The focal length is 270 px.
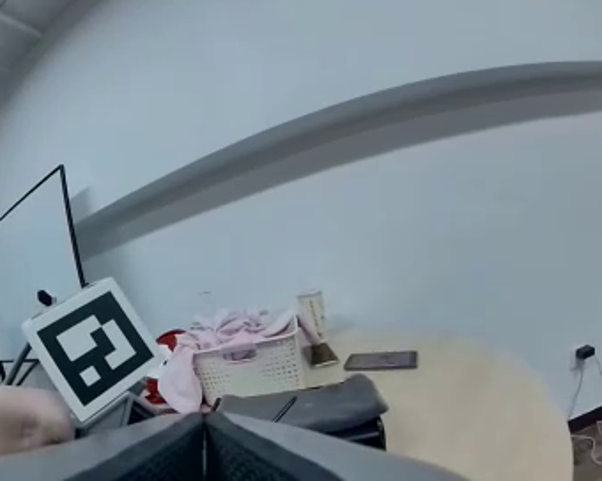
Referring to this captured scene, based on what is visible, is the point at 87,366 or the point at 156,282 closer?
the point at 87,366

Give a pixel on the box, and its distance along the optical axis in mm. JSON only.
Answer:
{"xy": [326, 407], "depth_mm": 326}

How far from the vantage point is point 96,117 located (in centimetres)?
100.5

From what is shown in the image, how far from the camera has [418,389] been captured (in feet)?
1.511

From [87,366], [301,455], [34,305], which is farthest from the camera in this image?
[34,305]

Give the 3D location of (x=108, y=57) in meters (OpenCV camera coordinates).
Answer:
(-0.863, -0.986, 1.008)

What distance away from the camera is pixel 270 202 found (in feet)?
3.367

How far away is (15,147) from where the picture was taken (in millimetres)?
1102

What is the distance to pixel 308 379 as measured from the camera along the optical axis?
58.1 cm

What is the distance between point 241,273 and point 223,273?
7.7cm

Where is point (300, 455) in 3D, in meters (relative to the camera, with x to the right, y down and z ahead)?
(0.004, 0.065, 0.069)

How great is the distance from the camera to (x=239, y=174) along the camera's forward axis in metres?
1.043

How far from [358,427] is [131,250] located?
1.209 metres

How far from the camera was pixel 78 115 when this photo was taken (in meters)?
1.021

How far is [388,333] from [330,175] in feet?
1.843

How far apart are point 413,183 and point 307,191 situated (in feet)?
1.215

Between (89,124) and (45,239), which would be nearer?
(45,239)

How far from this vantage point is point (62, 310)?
4.03 inches
